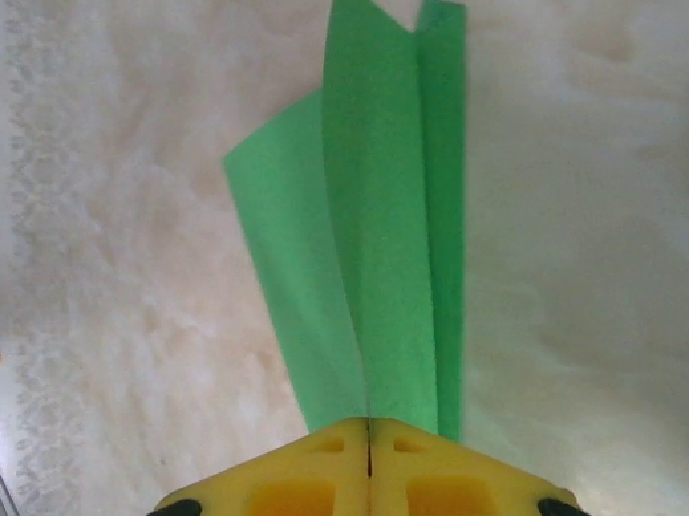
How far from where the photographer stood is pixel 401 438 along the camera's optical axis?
8.1 cm

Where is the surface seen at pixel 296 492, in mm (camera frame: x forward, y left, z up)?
(71, 6, -32)

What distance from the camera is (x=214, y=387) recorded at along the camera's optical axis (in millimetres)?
218

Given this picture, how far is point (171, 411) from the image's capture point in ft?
0.815

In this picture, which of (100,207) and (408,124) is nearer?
(408,124)

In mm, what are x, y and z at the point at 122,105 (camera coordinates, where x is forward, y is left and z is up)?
(266, 112, 77)

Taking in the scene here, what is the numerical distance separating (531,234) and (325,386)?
8.3 centimetres

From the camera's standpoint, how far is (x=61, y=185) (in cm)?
34.6

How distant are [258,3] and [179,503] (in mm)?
163

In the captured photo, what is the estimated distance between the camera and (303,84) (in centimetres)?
16.3

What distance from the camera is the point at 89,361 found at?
0.330 m

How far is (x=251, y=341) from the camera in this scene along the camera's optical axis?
19.5cm

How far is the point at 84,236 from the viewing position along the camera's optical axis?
0.321 meters

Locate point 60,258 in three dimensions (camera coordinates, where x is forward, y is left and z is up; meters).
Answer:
(0.359, 0.192, 0.000)

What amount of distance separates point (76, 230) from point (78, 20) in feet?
0.406

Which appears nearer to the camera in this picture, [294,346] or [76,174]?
[294,346]

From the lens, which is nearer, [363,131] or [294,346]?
[363,131]

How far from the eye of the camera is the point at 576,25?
0.101m

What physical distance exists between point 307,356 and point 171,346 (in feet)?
0.331

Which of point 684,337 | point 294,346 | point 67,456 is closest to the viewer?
point 684,337

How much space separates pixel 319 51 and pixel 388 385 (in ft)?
0.327

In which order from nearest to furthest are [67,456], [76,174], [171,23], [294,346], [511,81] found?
[511,81] → [294,346] → [171,23] → [76,174] → [67,456]

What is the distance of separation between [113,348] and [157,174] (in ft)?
0.375
